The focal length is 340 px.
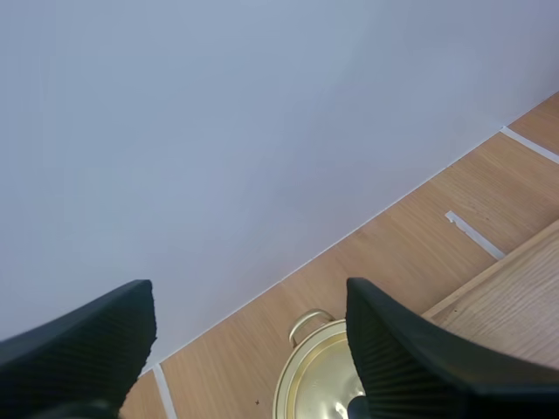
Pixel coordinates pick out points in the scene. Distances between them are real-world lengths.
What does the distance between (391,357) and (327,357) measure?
0.967 ft

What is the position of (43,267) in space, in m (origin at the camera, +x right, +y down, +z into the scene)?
(-0.196, 0.048, 0.271)

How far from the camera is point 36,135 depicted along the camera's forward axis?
206mm

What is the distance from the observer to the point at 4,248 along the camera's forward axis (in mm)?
245

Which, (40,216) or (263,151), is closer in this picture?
(40,216)

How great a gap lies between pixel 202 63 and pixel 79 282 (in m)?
0.221

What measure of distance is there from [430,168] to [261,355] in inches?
13.68

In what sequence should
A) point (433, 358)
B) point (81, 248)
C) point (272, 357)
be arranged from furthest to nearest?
point (272, 357) > point (81, 248) > point (433, 358)

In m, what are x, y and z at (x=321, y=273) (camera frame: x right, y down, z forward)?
(0.050, 0.091, 0.474)

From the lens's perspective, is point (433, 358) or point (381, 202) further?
point (381, 202)

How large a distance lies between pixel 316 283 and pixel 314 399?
166mm

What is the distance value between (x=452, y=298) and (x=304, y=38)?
1.042 ft

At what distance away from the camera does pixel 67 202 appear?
0.246m

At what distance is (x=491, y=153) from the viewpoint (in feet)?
1.636

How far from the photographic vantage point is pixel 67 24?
0.587 ft

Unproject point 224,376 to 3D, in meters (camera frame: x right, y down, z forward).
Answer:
(-0.078, 0.216, 0.434)

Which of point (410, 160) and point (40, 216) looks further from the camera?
point (410, 160)

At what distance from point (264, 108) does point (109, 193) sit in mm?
138

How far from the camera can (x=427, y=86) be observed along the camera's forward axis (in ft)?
1.200

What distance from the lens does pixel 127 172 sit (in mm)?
255

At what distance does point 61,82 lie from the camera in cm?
19.5

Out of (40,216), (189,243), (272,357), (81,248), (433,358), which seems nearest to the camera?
(433,358)

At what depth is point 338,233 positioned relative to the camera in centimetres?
47.9
